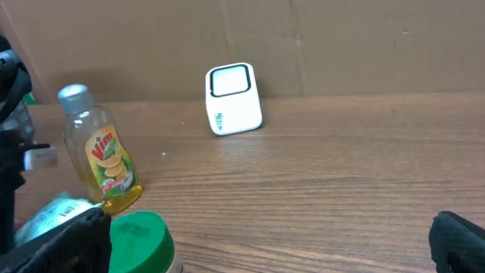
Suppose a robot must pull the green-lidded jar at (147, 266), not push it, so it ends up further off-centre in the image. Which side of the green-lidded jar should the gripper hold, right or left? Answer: left
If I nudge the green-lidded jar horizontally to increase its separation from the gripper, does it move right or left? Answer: left
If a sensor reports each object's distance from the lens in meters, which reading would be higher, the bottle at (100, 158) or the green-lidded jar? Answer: the bottle
